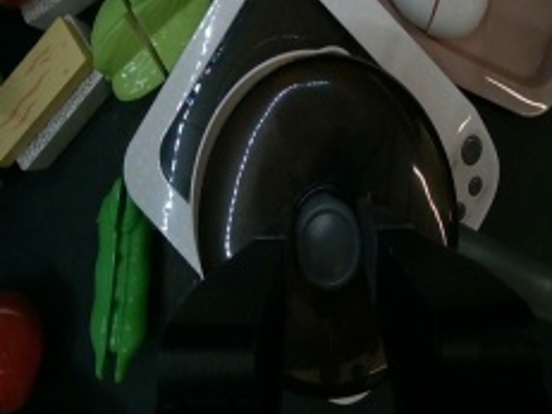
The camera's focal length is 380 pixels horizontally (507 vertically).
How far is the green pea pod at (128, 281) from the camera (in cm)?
22.2
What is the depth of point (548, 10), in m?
0.276
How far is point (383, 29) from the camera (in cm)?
22.3
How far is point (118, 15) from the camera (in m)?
0.210
